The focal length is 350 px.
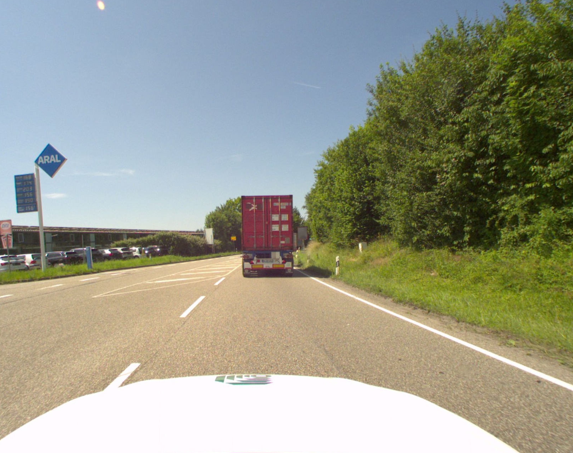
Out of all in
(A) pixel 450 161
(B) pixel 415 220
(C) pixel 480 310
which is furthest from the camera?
(B) pixel 415 220

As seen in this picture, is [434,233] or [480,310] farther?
[434,233]

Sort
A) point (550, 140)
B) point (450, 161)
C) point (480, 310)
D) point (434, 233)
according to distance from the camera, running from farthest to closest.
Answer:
point (434, 233) > point (450, 161) > point (550, 140) > point (480, 310)

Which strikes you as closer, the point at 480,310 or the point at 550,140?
the point at 480,310

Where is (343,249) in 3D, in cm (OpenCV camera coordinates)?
(425, 184, 2785)

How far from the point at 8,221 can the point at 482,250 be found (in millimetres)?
22670

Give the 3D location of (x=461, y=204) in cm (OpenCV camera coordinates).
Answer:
(601, -73, 1322)

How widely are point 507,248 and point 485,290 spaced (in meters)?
2.46

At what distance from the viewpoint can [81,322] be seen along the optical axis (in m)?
6.49

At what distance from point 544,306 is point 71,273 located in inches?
834

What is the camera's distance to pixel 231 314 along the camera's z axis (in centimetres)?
749

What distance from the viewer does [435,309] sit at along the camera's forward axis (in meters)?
8.00

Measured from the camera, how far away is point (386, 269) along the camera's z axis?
15.6 m

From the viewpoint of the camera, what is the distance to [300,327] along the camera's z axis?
6424 mm

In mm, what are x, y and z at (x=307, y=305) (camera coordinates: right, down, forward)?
(476, 1982, 8787)

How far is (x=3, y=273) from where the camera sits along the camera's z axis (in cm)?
1734

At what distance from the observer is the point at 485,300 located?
30.0 ft

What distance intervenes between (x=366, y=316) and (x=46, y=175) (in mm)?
20569

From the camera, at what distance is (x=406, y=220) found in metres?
15.8

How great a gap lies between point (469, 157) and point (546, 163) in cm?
209

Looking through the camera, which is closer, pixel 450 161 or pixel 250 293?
pixel 250 293

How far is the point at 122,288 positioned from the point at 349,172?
634 inches

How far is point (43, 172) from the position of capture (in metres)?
19.2
